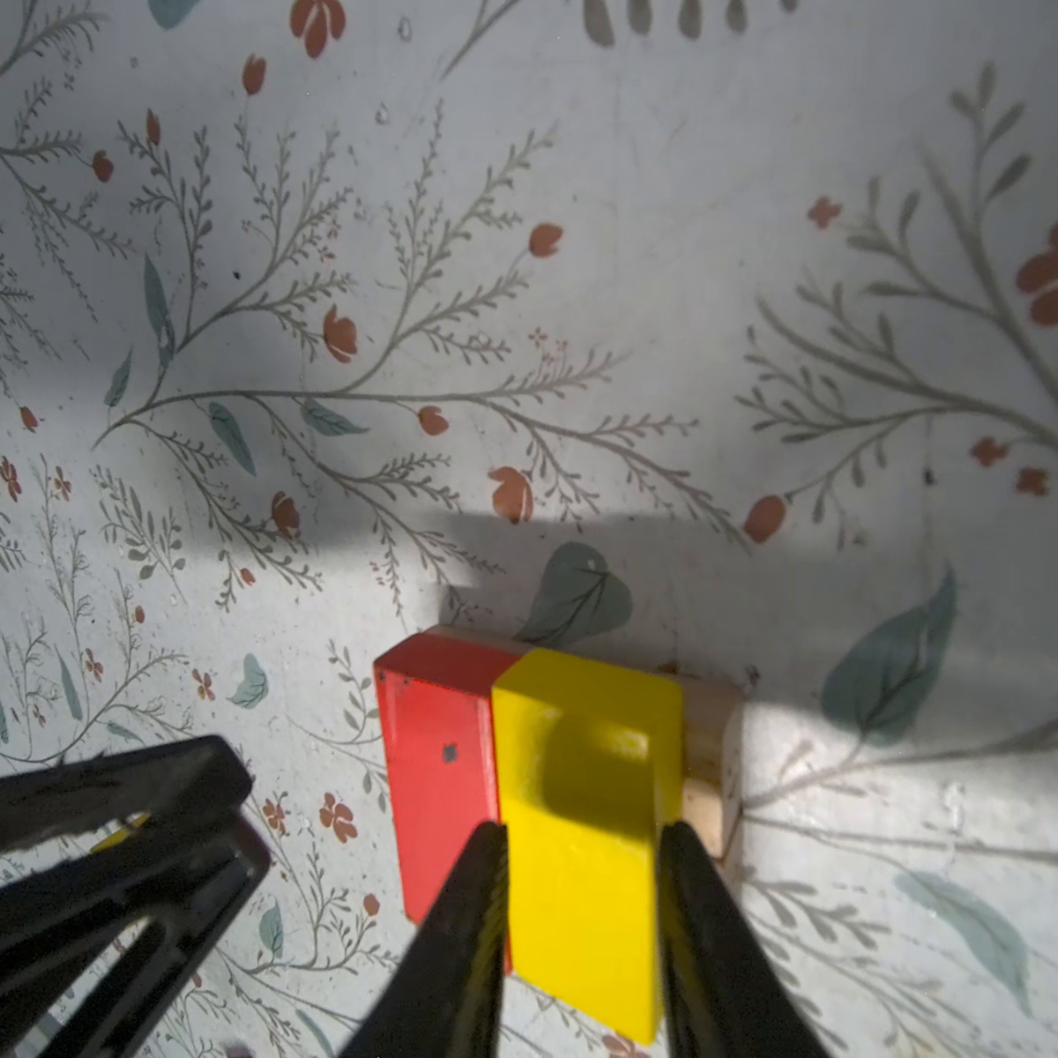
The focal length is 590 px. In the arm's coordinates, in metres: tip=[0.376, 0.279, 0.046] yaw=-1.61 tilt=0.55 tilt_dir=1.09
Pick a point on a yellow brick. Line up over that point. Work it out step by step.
Yellow brick: pixel (584, 787)
Going straight down, the gripper lands at: (590, 837)
Offset right in the picture ≈ 0.000 m
Offset up in the picture ≈ 0.009 m
Picture right, in the arm's axes = (cos(yaw), sin(yaw)) = (cos(-1.61), sin(-1.61)) = (-0.039, -0.999)
Picture up, in the arm's axes = (-sin(yaw), cos(yaw)) = (0.999, -0.039)
Move = offset right × picture right + offset up × picture up = 0.000 × (-0.039, -0.999) + 0.009 × (0.999, -0.039) = (0.009, 0.000) m
Goal = tip + move = (0.376, 0.279) + (0.009, 0.000) = (0.385, 0.279) m
Distance to move = √(0.009² + 0.000²) = 0.009 m
Lined up already (within 0.02 m)? 0.009 < 0.02, so yes
